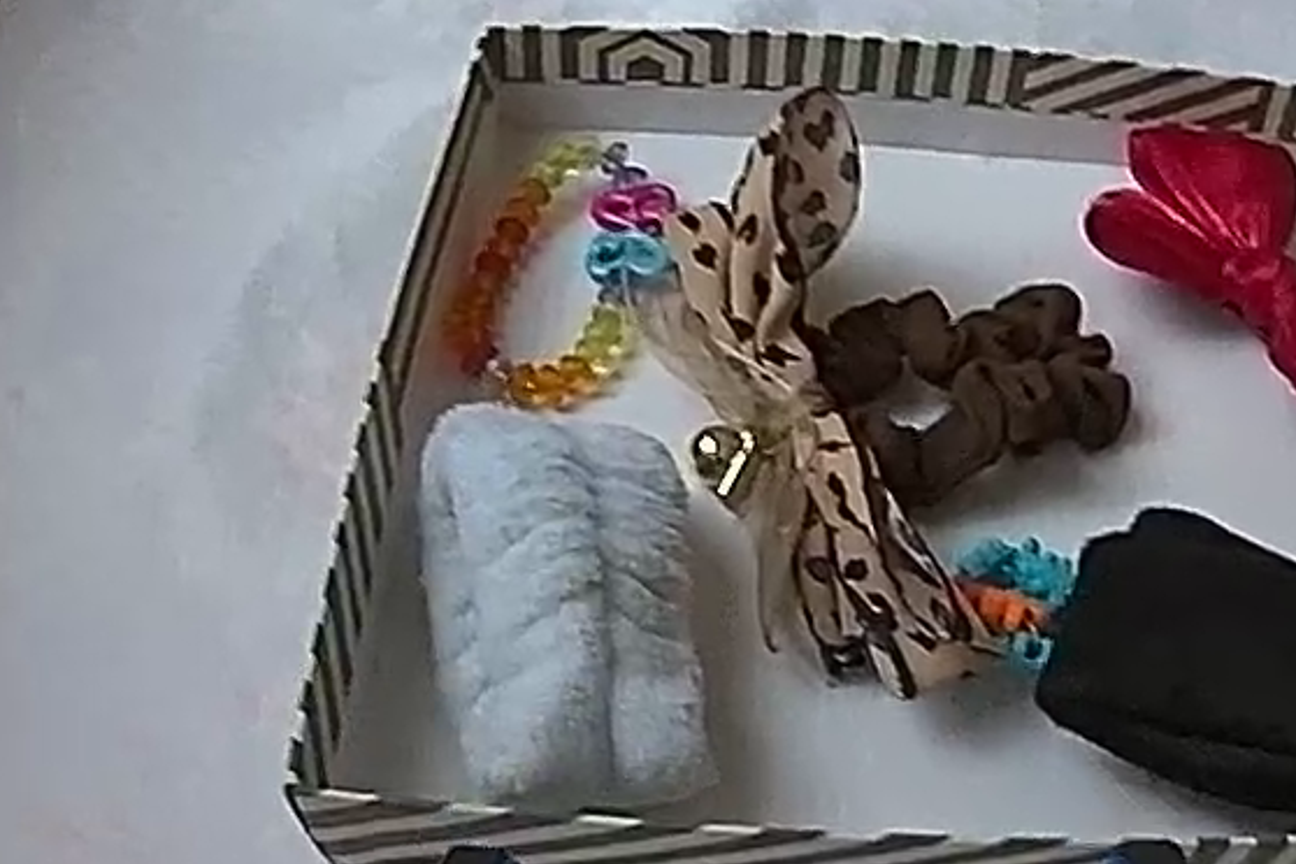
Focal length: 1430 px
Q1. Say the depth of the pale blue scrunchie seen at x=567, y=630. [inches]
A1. About 9.7 in.

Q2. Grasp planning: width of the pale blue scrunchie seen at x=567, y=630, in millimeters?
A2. The pale blue scrunchie seen at x=567, y=630: about 50 mm.

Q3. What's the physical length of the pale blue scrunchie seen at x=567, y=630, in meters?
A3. 0.076 m end to end.

